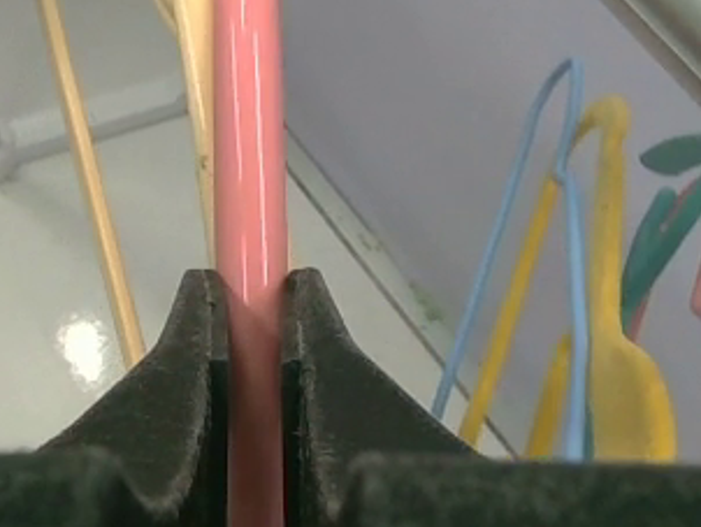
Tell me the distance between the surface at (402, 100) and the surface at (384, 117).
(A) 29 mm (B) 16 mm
(A) 29 mm
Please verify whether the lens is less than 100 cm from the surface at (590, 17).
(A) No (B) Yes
(B) Yes
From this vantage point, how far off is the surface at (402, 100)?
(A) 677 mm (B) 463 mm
(A) 677 mm
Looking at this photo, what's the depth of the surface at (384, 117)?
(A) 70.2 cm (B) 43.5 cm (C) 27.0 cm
(A) 70.2 cm
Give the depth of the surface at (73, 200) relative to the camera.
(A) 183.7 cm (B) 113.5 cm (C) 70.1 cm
(C) 70.1 cm
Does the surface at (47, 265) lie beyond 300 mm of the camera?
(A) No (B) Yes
(B) Yes
